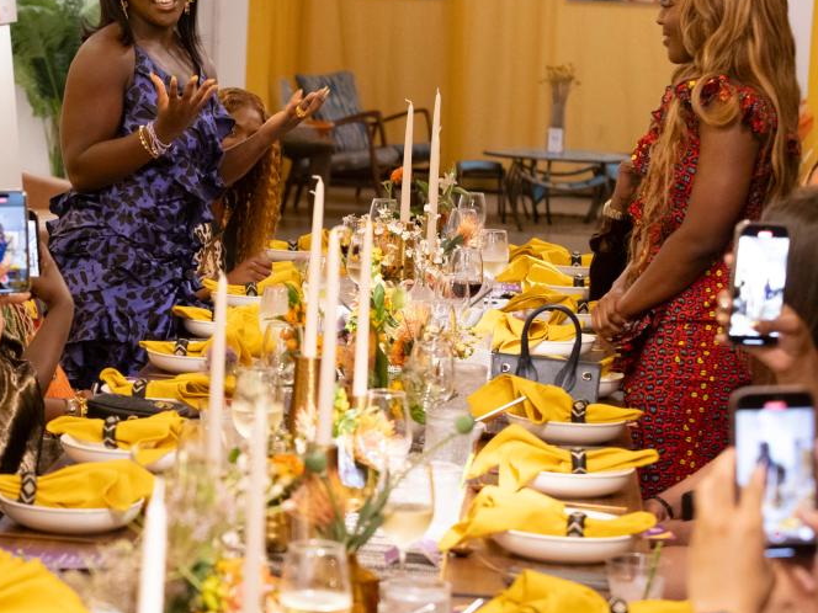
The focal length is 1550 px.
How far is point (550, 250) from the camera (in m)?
4.96
